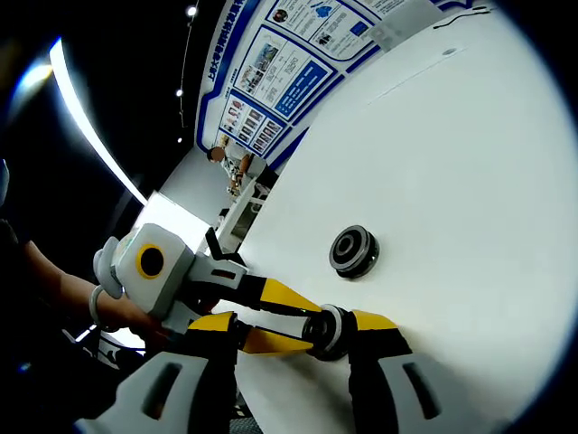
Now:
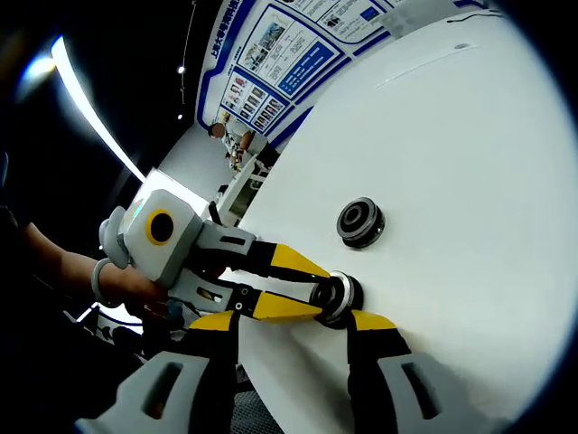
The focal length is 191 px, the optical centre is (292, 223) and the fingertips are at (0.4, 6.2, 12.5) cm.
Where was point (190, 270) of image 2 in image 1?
[182, 303]
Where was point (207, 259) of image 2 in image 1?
[199, 291]
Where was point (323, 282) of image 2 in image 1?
[315, 316]
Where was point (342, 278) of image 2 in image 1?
[334, 312]
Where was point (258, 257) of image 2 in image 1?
[248, 291]
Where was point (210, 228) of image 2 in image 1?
[202, 260]
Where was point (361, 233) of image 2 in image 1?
[354, 264]
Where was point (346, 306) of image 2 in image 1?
[338, 340]
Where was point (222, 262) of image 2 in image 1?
[214, 295]
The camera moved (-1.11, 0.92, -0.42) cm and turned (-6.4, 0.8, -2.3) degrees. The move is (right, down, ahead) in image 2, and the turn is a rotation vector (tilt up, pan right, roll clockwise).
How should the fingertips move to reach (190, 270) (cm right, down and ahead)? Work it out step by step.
Match in image 1: (182, 303)
Lens distortion: too large to triangulate
Estimated depth ≈ 14.5 cm
Right of the camera ≈ -8.9 cm
Down from the camera ≈ 4.1 cm
From the fingertips = (right, down, depth) - fingertips = (-8.9, 4.1, 14.5) - (0.4, 6.2, 12.5) = (-9.3, -2.1, 2.0) cm
Between the fingers? no
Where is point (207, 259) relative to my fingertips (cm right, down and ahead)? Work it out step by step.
Match in image 1: (199, 291)
Lens distortion: too large to triangulate
Estimated depth ≈ 16.3 cm
Right of the camera ≈ -7.9 cm
Down from the camera ≈ 3.3 cm
From the fingertips = (right, down, depth) - fingertips = (-7.9, 3.3, 16.3) - (0.4, 6.2, 12.5) = (-8.3, -2.9, 3.8) cm
Between the fingers? no
